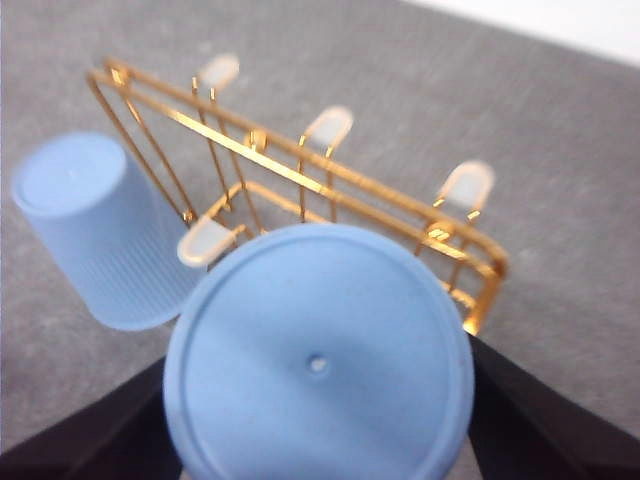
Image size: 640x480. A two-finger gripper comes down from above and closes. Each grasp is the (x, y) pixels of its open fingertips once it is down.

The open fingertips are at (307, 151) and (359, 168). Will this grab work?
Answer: Yes

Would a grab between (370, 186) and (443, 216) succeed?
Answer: No

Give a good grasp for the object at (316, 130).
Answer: [[303, 152], [361, 168]]

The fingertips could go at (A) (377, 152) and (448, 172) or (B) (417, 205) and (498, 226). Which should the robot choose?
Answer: B

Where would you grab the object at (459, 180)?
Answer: [[416, 209], [497, 232]]

